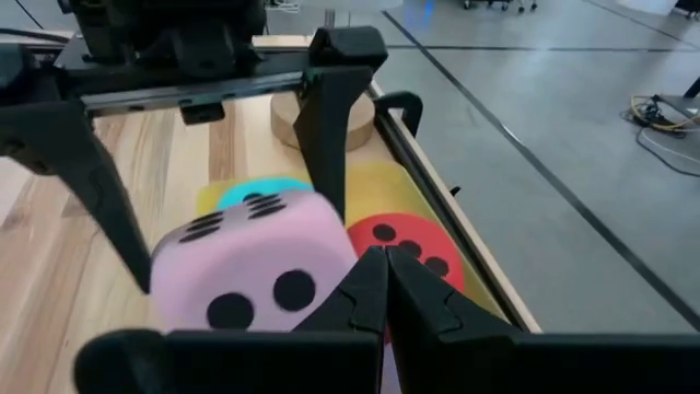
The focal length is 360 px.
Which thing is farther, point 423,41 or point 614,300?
point 423,41

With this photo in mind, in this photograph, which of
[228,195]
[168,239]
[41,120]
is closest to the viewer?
[41,120]

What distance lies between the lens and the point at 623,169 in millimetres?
2087

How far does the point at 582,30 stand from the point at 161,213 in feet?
16.48

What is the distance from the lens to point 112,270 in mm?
299

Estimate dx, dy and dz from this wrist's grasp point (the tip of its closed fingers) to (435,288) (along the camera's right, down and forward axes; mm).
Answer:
(7, 1, -34)

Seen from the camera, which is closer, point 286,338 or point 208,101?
point 286,338

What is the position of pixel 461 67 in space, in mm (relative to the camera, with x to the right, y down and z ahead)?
(890, -1063, 2893)

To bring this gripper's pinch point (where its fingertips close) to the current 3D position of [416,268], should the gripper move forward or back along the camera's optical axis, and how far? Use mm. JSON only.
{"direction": "back", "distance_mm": 22}

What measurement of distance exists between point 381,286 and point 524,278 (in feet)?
5.03

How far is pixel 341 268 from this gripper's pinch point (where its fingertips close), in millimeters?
41

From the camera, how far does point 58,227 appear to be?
32.3 cm

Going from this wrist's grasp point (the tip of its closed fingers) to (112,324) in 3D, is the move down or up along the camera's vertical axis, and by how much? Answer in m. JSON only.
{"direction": "down", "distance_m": 0.077}

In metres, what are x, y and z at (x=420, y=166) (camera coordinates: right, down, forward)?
(0.082, -0.037, 0.426)

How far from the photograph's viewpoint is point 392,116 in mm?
503

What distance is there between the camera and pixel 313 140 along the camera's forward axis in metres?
0.19

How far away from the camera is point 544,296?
1365mm

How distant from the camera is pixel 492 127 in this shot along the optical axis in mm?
2251

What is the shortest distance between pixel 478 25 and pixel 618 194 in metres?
2.56

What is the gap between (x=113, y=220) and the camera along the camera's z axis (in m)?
0.14

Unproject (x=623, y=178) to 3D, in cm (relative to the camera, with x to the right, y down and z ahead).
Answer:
(156.0, -10.8, 202.1)

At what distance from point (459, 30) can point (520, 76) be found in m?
1.00

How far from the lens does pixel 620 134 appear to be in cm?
239.6

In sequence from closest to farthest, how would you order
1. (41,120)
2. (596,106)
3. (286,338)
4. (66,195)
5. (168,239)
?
1. (286,338)
2. (41,120)
3. (168,239)
4. (66,195)
5. (596,106)

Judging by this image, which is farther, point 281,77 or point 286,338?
point 281,77

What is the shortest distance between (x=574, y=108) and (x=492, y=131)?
87.4 centimetres

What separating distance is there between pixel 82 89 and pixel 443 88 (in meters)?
2.66
